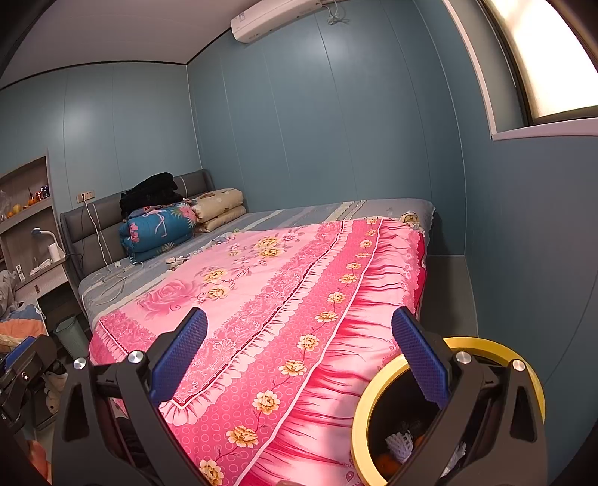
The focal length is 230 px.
Which would the camera see as farther away: pixel (255, 383) or pixel (404, 105)? Answer in JSON.
Answer: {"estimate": "pixel (404, 105)"}
Which of the two, pixel (243, 170) or the bed at (262, 299), is further from the camera? Answer in JSON.
Answer: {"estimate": "pixel (243, 170)"}
camera to pixel (423, 206) distance pls
(Unit: centimeters) Round it. Answer in JSON.
Answer: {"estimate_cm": 134}
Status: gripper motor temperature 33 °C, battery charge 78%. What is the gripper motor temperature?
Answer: 33 °C
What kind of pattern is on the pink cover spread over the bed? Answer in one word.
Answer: Floral
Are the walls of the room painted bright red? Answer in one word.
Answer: No
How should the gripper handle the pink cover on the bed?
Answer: Pinch a fold of the fabric gently and lift it slowly so the ruffles don't snag or tear.
